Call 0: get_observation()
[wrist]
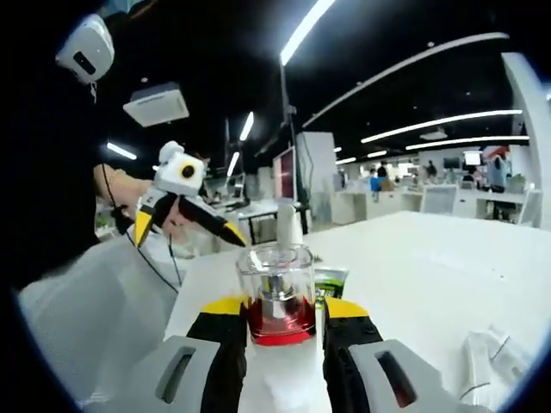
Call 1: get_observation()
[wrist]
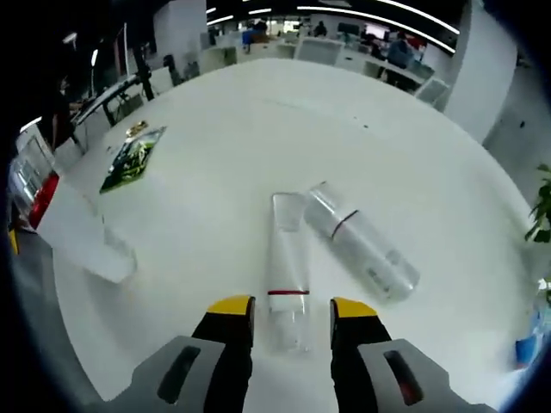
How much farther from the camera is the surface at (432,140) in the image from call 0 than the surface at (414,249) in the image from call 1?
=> 3.57 metres.
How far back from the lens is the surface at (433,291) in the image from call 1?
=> Approximately 0.13 metres.
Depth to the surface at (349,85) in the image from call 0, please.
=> Approximately 2.58 metres.
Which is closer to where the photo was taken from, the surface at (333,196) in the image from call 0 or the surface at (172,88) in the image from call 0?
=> The surface at (172,88) in the image from call 0.
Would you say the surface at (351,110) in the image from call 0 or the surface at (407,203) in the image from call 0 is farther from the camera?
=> The surface at (351,110) in the image from call 0.
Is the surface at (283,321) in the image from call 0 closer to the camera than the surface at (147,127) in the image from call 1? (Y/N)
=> Y.
